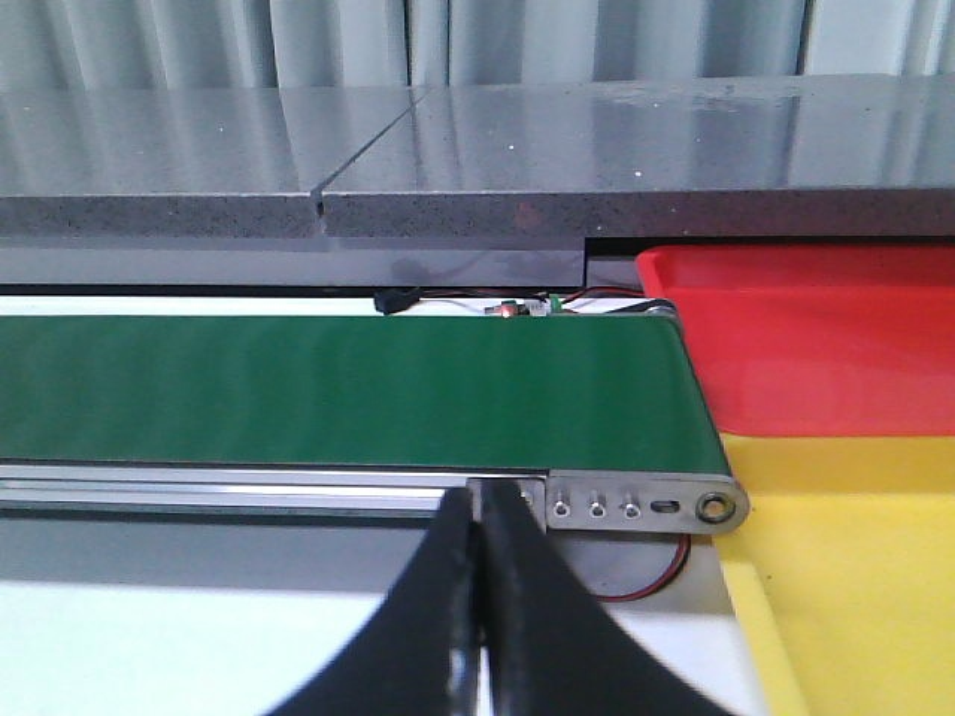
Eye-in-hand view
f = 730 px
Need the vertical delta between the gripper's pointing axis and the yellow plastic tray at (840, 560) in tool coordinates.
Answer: 14.7 centimetres down
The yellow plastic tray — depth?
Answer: 34.7 centimetres
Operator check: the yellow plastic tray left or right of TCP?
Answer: right
